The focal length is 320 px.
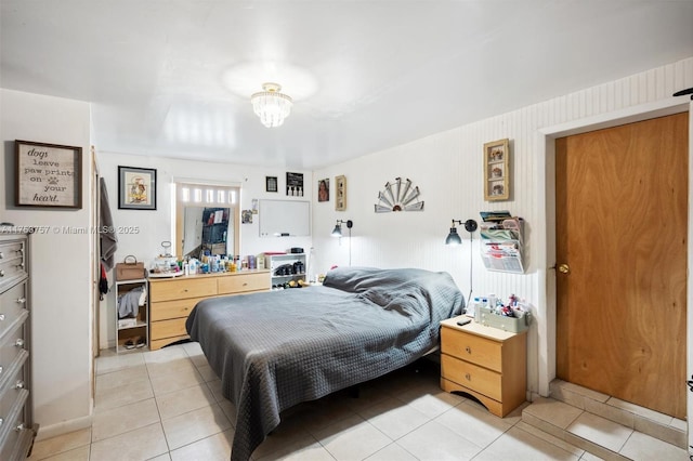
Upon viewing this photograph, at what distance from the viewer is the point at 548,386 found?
8.33ft

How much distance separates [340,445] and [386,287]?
147cm

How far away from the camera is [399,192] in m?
3.79

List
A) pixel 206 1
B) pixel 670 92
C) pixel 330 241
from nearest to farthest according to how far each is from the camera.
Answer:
1. pixel 206 1
2. pixel 670 92
3. pixel 330 241

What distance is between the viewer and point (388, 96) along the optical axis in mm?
2398

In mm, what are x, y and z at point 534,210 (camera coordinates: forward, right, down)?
(2580, 1498, -160)

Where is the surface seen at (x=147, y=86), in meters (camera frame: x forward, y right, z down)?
(2.16, -1.33, -0.97)

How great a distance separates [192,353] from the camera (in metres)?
3.69

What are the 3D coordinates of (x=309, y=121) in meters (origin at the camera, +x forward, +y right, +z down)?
(2.93, -0.34, -0.99)

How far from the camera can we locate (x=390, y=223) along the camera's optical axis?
3.93m

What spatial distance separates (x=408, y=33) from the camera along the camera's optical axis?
161 centimetres

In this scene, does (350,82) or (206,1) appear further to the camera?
(350,82)

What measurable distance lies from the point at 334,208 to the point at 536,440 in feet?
11.7

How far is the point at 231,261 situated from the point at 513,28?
416cm

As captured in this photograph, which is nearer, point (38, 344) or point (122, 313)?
point (38, 344)

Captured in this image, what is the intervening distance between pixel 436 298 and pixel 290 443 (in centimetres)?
162

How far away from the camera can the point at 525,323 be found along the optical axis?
8.41 feet

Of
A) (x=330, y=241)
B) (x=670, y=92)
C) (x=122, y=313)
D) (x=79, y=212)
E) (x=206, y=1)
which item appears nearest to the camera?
(x=206, y=1)

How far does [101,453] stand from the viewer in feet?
6.66

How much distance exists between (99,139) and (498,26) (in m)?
3.78

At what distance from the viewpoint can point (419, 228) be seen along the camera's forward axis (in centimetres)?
354

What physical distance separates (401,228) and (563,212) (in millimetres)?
1623

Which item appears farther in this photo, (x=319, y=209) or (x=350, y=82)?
(x=319, y=209)
